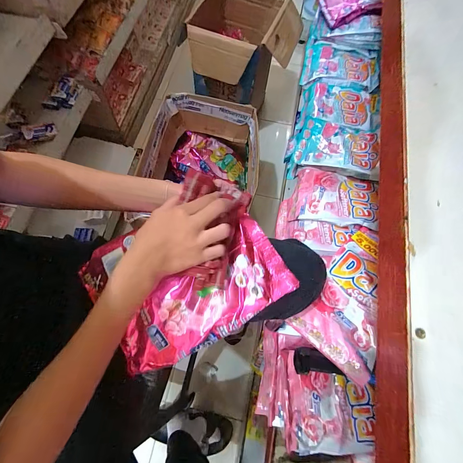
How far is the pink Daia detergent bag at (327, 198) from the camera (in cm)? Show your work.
Edges: (292, 193), (377, 202)
True span ≈ 19.0 cm
Span in the image = √((377 - 292)² + (202 - 193)²) = 85 px
Focal length ≈ 260 px
Distance = focal length × true span / span in the image = 260 × 19.0 / 85 = 58.1 cm
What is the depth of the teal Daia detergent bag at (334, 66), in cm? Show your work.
Edges: (303, 63), (379, 69)
True span ≈ 23.1 cm
Span in the image = √((379 - 303)² + (69 - 63)²) = 76 px
Distance = focal length × true span / span in the image = 260 × 23.1 / 76 = 79.0 cm
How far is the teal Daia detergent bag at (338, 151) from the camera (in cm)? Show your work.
Edges: (289, 141), (379, 156)
True span ≈ 22.0 cm
Span in the image = √((379 - 289)² + (156 - 141)²) = 91 px
Distance = focal length × true span / span in the image = 260 × 22.0 / 91 = 62.9 cm
